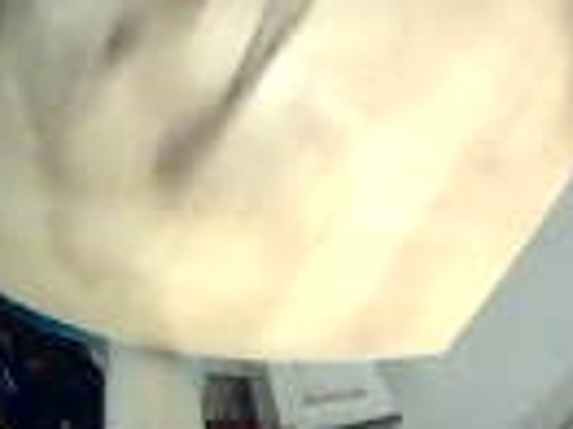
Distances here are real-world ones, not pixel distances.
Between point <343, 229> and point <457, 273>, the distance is 5.8 inches.
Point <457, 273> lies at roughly 12.2 inches from the camera.
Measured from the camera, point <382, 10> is 6.3 inches away.
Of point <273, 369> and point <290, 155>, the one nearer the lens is point <290, 155>.
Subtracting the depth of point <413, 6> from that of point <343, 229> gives 3.7 inches.
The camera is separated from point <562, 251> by 23.7 inches.
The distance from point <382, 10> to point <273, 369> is 44.6 inches.
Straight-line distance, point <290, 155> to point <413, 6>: 4.6 inches.
